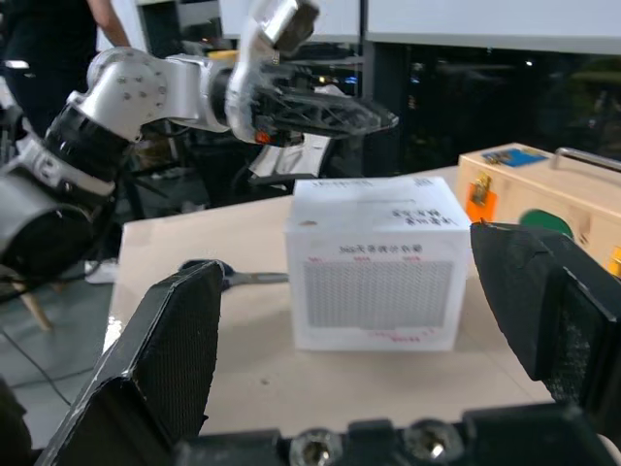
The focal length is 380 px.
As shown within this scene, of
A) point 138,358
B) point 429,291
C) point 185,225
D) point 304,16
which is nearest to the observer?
point 138,358

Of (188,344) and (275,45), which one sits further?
(275,45)

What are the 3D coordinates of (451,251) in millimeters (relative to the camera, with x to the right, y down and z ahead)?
(124, 17, 327)

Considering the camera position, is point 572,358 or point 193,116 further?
point 193,116

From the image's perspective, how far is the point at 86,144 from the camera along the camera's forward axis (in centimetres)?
30.2

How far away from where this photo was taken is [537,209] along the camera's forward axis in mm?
428

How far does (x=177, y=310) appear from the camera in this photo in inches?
2.88

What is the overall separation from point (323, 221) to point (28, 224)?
228 millimetres

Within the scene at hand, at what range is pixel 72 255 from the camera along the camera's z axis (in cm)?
30.3

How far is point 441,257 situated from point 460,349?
13.6cm

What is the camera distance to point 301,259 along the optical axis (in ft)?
1.152

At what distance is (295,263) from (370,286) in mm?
72

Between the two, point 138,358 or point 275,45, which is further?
point 275,45

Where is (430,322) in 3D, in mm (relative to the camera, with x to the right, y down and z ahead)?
(118, 87, 364)

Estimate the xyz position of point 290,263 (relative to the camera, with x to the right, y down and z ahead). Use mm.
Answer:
(-15, 29, 354)

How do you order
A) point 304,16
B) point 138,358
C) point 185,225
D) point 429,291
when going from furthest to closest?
point 185,225 → point 429,291 → point 304,16 → point 138,358

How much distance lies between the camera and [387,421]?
0.173ft

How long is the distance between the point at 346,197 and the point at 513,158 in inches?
10.40

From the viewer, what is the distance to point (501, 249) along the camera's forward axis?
0.276 ft

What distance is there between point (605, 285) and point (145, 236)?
0.602 meters

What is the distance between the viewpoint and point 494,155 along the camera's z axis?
51.3 cm

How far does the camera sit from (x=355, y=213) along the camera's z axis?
35.7 centimetres

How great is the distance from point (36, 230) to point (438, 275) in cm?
32.3
